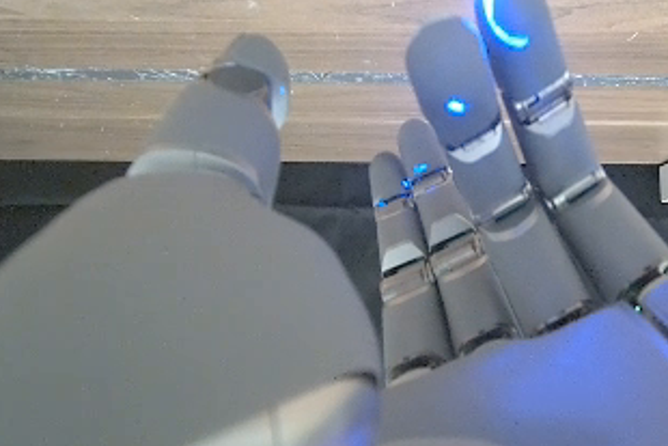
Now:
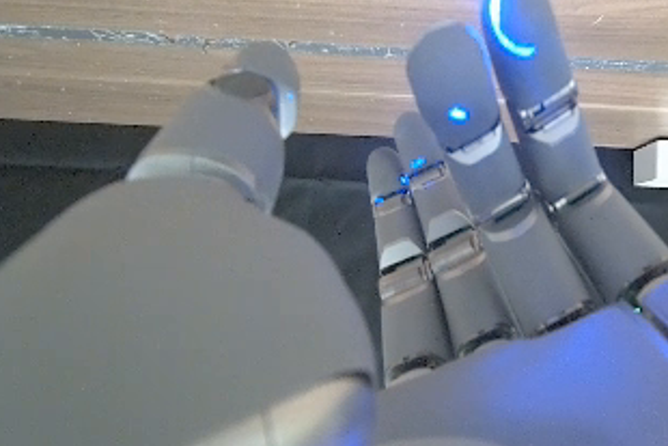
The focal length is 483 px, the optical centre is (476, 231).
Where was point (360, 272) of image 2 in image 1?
hidden
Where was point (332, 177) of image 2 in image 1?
[360, 205]
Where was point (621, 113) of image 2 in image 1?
[649, 128]
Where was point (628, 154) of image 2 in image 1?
[654, 169]
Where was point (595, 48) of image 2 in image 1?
[627, 64]
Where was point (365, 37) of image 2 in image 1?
[399, 65]
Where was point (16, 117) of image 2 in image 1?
[56, 158]
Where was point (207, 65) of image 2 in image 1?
hidden
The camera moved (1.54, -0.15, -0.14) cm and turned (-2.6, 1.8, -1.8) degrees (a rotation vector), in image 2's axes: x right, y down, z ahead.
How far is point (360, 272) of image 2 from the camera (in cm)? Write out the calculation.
Match in image 1: hidden, so can't triangulate
Depth ≈ 58.3 cm
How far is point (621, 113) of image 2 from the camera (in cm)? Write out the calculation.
Match in image 1: (649, 128)
Lens distortion: small, but non-square pixels can throw off triangulation
Depth ≈ 46.7 cm
